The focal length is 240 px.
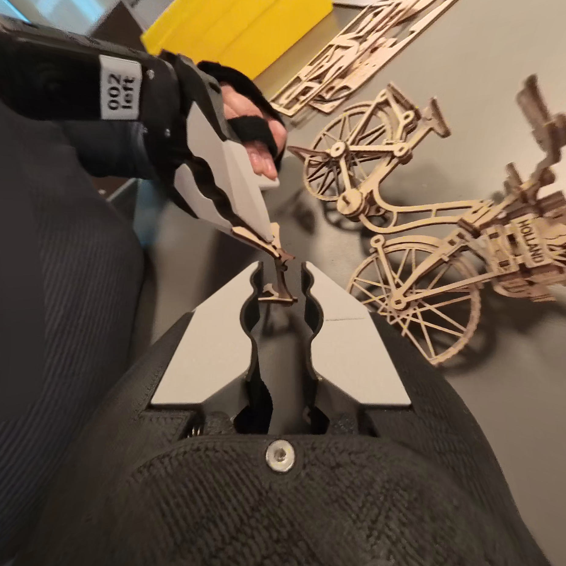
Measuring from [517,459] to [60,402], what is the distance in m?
0.269

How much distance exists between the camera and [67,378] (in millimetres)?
183

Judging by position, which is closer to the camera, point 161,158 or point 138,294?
point 161,158

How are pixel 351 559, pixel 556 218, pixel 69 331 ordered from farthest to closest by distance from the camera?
pixel 69 331, pixel 556 218, pixel 351 559

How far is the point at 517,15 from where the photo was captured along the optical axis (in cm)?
19.1

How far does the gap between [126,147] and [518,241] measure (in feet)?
1.285

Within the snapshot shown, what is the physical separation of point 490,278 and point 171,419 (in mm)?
135

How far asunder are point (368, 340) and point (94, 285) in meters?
0.241

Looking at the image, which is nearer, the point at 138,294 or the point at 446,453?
the point at 446,453

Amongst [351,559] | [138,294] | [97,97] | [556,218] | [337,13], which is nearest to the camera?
[351,559]

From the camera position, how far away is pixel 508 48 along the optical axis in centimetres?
18.2

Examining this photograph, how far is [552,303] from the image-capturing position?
0.112 metres

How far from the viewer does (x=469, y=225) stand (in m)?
0.117

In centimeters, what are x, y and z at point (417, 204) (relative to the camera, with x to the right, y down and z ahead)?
(9.0, -5.3, 16.5)

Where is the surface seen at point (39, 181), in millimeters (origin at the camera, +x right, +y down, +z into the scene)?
(-205, -85, 207)

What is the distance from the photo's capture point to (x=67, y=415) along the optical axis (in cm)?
18.1

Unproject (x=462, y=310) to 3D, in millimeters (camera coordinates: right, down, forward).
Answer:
(92, 14, 126)

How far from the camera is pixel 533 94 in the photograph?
8.6 cm

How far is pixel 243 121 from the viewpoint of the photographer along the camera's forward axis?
17.1 cm

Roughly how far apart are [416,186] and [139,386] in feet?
0.635

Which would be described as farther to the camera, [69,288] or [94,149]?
[94,149]

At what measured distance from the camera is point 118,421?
60 mm

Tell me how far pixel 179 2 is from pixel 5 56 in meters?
0.452
